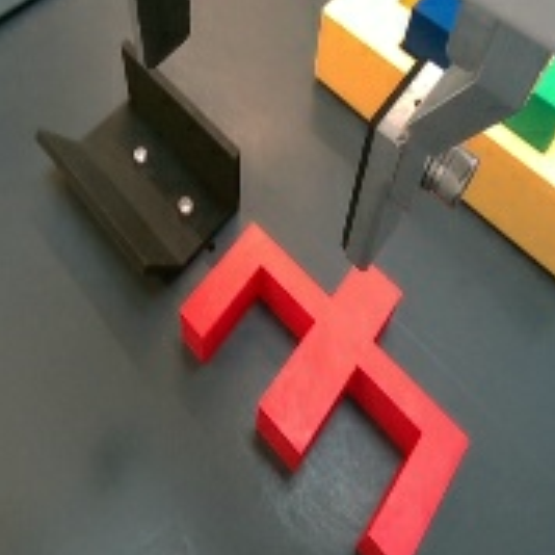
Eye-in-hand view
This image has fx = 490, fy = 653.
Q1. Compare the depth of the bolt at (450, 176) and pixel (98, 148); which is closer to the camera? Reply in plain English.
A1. The bolt at (450, 176), I think.

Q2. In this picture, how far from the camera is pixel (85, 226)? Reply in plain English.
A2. It's roughly 34 centimetres from the lens.

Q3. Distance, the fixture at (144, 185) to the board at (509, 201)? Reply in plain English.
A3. Looks like 26 centimetres.

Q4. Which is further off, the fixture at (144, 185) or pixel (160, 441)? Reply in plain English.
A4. Probably the fixture at (144, 185).

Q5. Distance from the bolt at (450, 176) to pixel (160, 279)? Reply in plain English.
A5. Looks like 24 centimetres.

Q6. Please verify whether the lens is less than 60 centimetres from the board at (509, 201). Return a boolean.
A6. true

